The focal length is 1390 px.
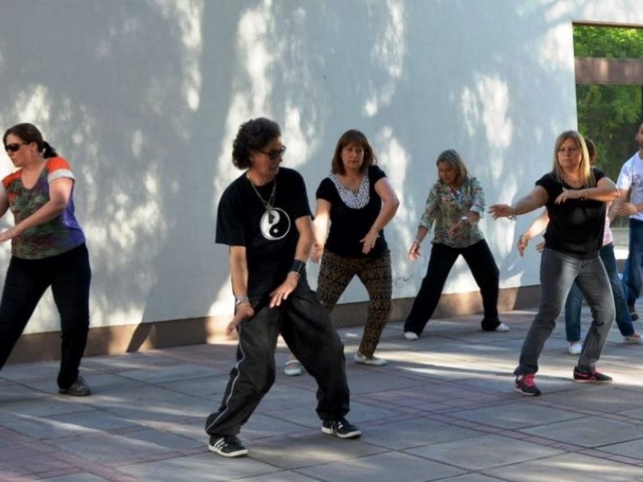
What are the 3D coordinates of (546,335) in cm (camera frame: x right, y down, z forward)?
(146, 62, 899)

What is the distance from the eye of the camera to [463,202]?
38.4 ft

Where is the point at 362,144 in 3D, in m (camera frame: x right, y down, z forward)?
(0.29, -0.67, 9.66)

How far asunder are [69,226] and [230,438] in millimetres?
2255

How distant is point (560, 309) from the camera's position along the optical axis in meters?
9.02

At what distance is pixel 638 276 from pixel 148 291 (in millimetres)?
4428

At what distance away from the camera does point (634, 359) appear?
10461mm

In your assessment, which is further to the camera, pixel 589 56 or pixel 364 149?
pixel 589 56

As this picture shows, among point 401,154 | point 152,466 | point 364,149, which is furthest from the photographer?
point 401,154

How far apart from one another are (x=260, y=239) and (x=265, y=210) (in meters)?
0.16

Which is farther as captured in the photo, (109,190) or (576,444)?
(109,190)

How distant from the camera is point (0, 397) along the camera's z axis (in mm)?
9314

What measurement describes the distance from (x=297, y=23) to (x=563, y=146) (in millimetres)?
3883

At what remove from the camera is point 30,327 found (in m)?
10.8

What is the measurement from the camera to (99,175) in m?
11.1

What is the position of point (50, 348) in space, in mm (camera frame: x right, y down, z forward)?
(-2119, 840, 10915)

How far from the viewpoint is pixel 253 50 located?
39.1 ft

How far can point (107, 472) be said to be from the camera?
23.2ft

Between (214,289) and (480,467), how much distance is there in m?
5.16

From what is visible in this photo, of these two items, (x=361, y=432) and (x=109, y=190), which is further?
(x=109, y=190)

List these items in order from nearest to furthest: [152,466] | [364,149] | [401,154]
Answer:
[152,466] < [364,149] < [401,154]

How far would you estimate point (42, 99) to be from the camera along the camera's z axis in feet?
35.1

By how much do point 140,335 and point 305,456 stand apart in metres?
4.33
